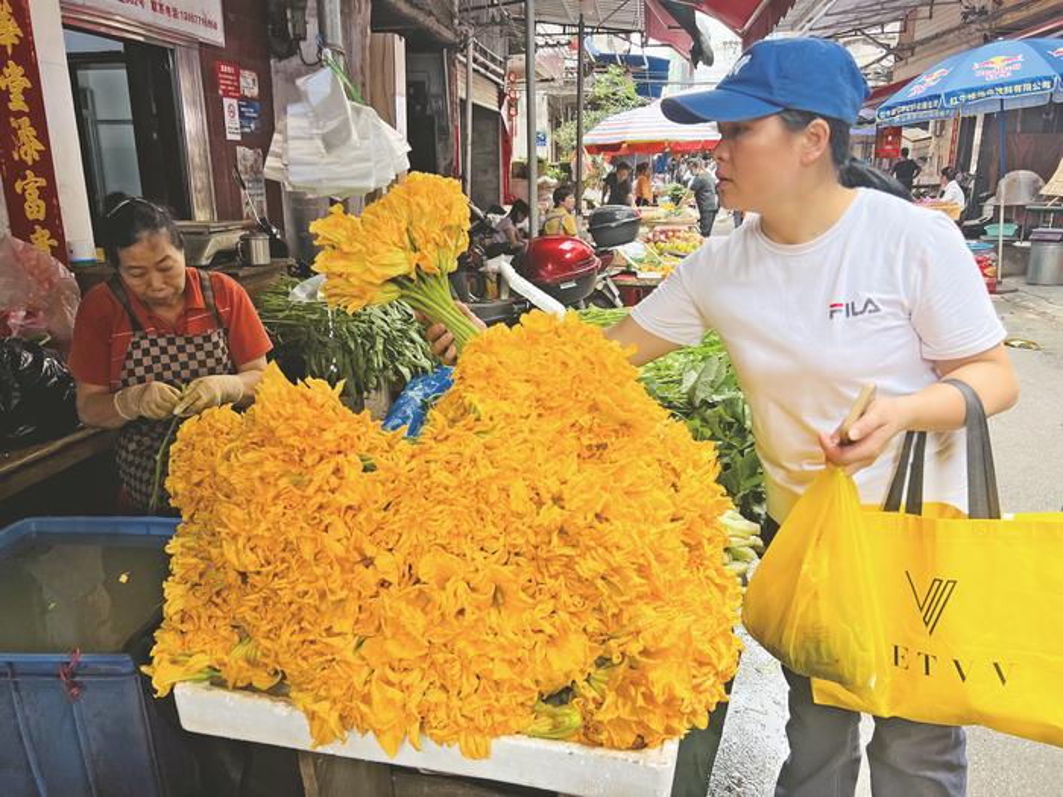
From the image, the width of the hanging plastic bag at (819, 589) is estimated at 0.2 metres.
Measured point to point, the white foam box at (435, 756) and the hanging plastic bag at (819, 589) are 0.6 metres apart.
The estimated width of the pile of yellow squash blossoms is 0.7 metres.
